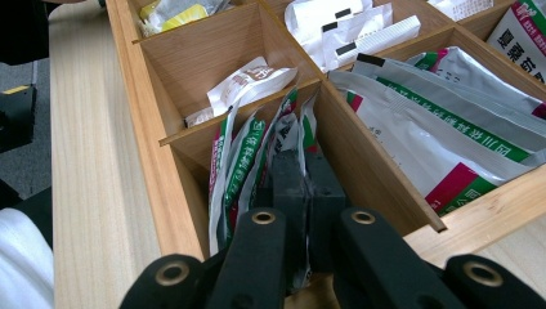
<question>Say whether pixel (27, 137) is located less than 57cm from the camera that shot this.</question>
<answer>No.</answer>
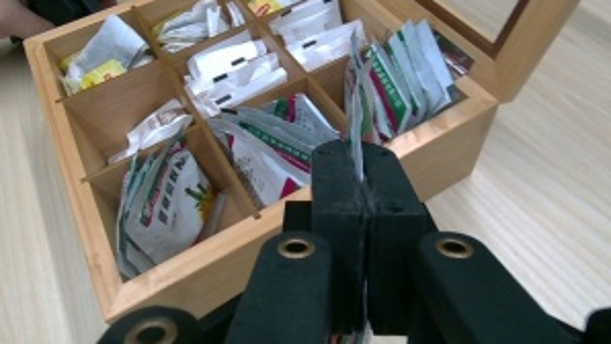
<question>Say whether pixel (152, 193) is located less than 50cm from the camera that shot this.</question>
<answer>Yes.</answer>
